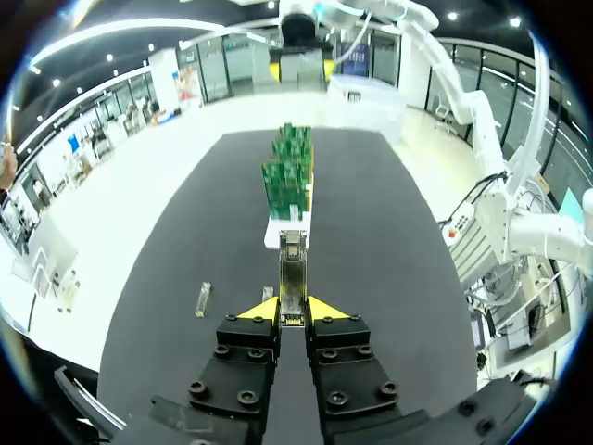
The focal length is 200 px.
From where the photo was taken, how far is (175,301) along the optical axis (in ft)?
0.890

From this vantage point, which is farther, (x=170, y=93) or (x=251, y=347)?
(x=170, y=93)

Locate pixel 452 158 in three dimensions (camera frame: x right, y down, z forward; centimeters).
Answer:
(255.3, -110.6, 234.4)

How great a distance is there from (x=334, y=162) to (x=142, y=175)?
3181mm

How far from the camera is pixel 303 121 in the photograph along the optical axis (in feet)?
9.560

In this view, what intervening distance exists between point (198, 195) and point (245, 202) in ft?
0.486

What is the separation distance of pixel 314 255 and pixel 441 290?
0.246 meters

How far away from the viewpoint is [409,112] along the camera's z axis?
402.3 centimetres

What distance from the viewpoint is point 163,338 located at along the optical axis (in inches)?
8.74

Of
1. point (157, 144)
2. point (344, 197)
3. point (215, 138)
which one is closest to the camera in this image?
point (344, 197)

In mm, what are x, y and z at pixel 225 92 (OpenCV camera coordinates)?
(-2102, -3845, 4375)

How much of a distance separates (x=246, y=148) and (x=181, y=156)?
8.603ft

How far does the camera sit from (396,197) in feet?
1.420

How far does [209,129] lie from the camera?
3.124 metres

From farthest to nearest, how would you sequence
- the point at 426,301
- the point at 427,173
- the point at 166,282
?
the point at 427,173 → the point at 166,282 → the point at 426,301

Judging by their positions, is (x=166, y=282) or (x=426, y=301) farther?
(x=166, y=282)

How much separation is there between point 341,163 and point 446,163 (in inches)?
109.92

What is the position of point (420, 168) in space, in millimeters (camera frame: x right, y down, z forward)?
(1557, -735, 2071)

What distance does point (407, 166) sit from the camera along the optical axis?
2.085 m

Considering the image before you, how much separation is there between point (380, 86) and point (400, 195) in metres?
2.624

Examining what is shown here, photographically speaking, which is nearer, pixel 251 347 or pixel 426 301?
pixel 251 347

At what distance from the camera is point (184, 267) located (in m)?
0.320

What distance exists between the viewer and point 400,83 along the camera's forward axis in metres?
3.483
